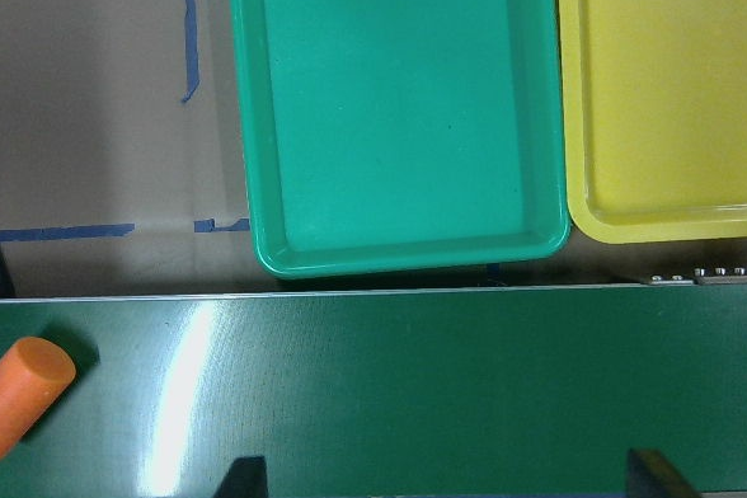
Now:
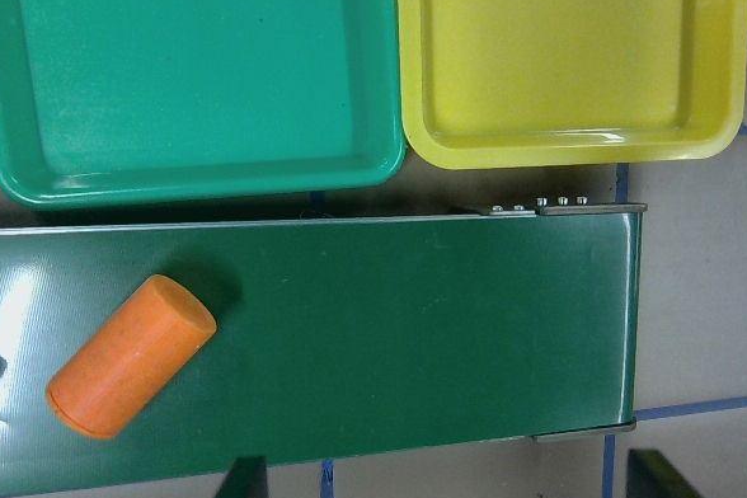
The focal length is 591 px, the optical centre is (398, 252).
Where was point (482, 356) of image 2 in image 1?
[646, 412]
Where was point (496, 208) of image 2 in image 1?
[655, 278]
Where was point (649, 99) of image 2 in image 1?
out of view
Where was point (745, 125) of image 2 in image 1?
out of view
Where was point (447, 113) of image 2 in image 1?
[608, 194]
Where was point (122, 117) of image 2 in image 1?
[343, 207]
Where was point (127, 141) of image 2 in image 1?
[346, 225]
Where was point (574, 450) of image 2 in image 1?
out of view
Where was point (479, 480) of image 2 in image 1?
out of view
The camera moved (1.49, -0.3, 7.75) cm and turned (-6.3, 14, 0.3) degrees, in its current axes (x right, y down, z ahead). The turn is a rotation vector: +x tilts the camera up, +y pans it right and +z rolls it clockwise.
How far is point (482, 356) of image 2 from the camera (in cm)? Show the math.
Same point in image 1: (646, 412)
Lens distortion: small
With the camera's turn undone = (646, 412) rotated by (6.3, -14, -0.3) degrees = (486, 335)
Parallax in y = 335 - 356 = -21 px
Pixels from centre = 335 - 252 = 83 px
Depth = (focal length * move down - pixels from centre * move ahead) / parallax = (591 * (-0.3) - 83 * 7.75) / (-21) = (-177.3 - 643.25) / (-21) = -820.55 / (-21) = 39.1 cm
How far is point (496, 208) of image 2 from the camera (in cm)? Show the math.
Same point in image 1: (655, 278)
Lens distortion: small
With the camera's turn undone = (655, 278) rotated by (6.3, -14, -0.3) degrees = (497, 212)
Parallax in y = 212 - 208 = 4 px, too small to triangulate
Depth ≈ 37.7 cm
